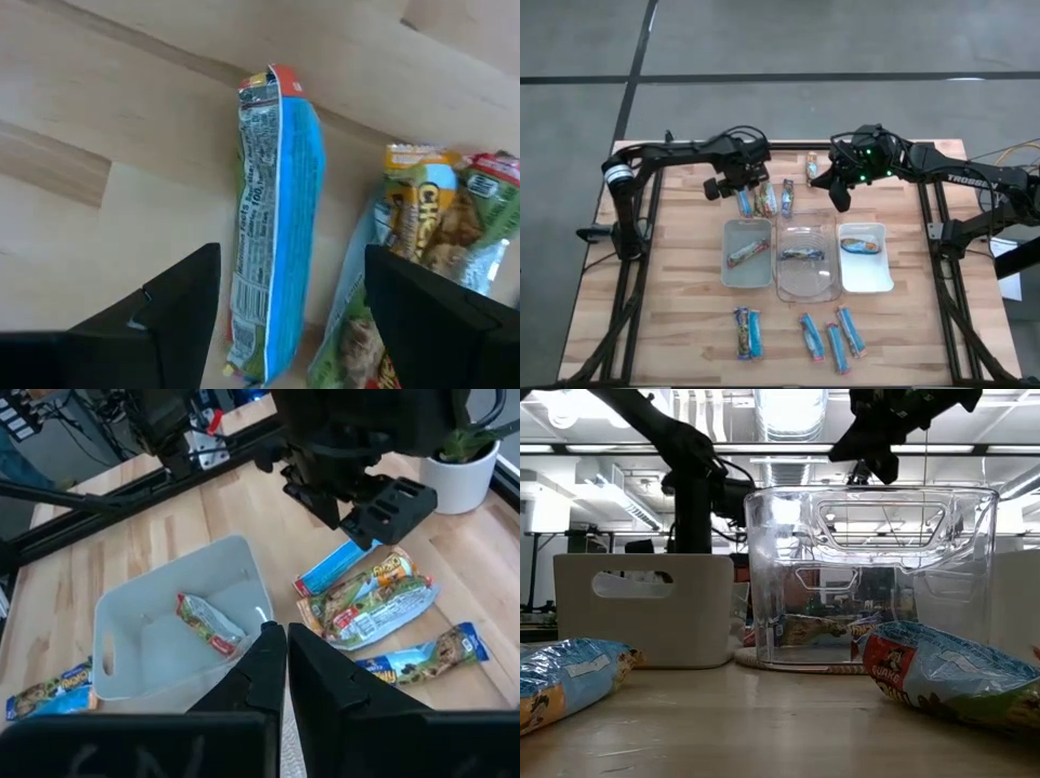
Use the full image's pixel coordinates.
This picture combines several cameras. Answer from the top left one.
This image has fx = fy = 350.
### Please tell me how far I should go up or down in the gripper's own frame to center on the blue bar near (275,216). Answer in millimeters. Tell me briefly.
Around 9 millimetres up, I think.

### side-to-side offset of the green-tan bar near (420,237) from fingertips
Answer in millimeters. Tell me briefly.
Just about 48 millimetres right.

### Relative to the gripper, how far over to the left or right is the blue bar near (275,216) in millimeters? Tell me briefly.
Roughly 5 millimetres left for the blue bar near (275,216).

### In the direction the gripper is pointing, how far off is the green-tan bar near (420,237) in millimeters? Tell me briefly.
The green-tan bar near (420,237) is 18 millimetres ahead.

